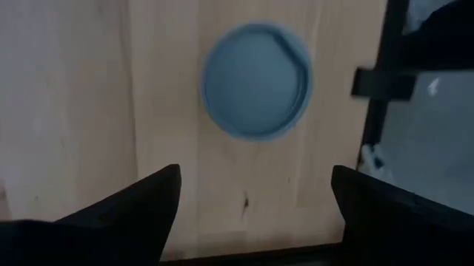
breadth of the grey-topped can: 0.059 m
